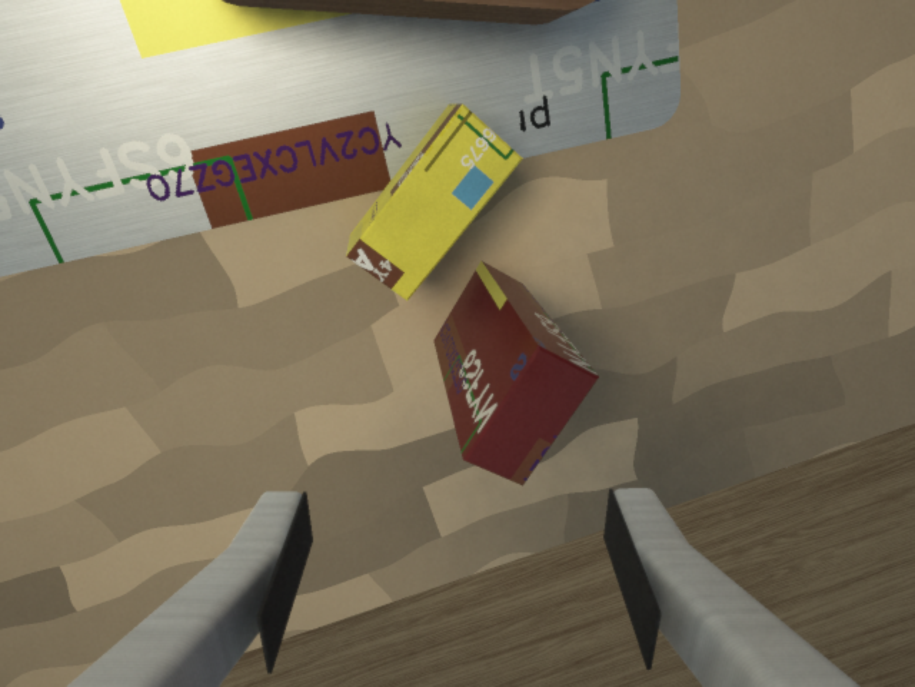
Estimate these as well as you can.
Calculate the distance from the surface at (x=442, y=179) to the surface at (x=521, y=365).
0.070m
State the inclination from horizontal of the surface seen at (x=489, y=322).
90°
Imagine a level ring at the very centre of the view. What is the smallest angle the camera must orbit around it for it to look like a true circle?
24°
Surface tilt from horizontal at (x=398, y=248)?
0°
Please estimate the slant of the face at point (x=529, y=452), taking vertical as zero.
90°
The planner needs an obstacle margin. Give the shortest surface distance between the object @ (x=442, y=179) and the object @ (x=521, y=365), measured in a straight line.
0.022m
